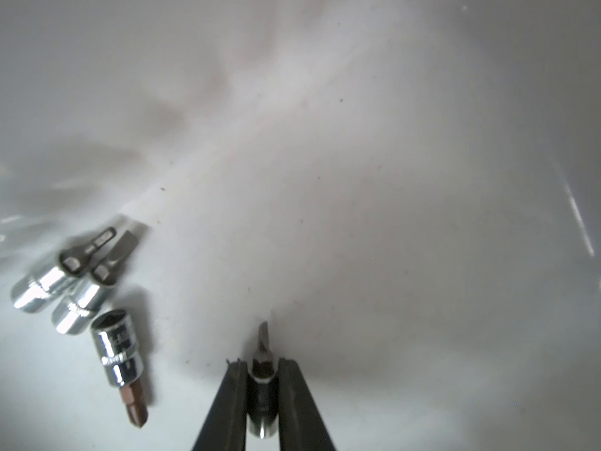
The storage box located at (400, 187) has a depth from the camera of 0.10 meters.
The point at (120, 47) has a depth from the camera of 0.07 meters.
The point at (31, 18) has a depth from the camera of 0.06 meters.
